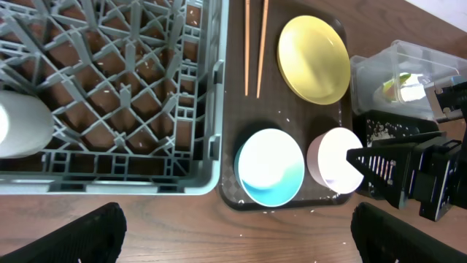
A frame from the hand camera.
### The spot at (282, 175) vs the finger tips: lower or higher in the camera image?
higher

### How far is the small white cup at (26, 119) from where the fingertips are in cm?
25

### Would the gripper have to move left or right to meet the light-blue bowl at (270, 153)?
right

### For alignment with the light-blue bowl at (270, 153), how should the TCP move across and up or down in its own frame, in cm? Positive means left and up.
(-6, -14)

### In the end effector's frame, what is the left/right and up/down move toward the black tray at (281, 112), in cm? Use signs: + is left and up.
(-9, -9)

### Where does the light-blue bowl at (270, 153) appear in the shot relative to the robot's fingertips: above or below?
above

